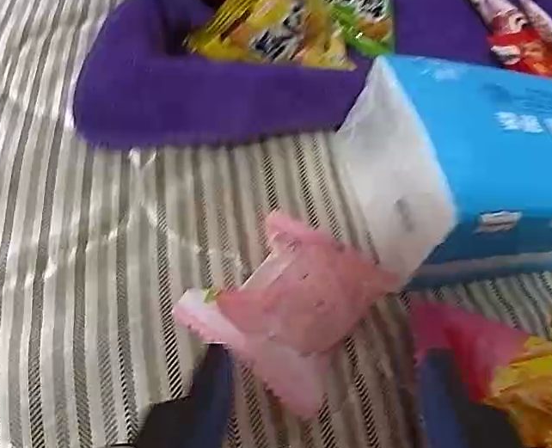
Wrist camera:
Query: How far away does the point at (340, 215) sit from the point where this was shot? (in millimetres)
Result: 230 mm.
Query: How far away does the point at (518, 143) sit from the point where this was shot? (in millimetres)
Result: 191 mm.
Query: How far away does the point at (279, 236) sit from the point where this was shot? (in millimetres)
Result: 195 mm.
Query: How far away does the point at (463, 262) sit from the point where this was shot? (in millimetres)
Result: 196 mm.
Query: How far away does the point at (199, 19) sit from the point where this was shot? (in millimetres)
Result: 274 mm.
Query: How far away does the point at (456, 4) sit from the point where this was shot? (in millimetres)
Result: 363 mm.
